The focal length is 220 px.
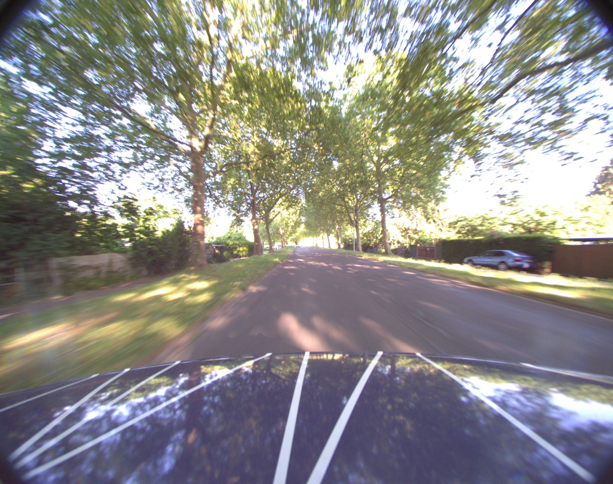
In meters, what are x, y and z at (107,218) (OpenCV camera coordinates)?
(-13.14, -1.74, 14.17)

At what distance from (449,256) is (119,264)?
26.6 m

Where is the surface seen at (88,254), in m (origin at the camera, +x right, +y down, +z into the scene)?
(-13.68, 0.62, 13.42)

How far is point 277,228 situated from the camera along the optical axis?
6262cm

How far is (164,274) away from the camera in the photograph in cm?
1623

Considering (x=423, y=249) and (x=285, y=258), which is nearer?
(x=285, y=258)

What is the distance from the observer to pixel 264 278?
1014cm

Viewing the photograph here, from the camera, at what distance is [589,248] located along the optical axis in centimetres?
1097

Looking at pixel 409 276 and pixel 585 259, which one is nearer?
pixel 409 276

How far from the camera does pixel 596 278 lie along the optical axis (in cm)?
1071

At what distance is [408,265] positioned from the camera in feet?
44.3

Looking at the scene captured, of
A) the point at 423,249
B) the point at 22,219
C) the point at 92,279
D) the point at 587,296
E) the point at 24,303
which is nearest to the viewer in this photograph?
the point at 587,296

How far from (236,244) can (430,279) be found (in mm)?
30787

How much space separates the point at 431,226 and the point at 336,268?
22260mm

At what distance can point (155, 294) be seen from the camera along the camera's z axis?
21.9 feet

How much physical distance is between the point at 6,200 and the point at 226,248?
64.6ft

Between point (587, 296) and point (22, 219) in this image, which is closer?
point (587, 296)

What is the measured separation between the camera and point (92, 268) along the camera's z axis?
444 inches

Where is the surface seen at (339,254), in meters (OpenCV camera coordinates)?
(4.36, 1.34, 29.55)

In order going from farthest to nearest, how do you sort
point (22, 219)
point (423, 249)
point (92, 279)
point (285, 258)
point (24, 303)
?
point (423, 249) > point (285, 258) > point (22, 219) > point (92, 279) > point (24, 303)

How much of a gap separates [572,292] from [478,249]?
13.6 metres

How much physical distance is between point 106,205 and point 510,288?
67.0 feet

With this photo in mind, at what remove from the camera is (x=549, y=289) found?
21.9ft
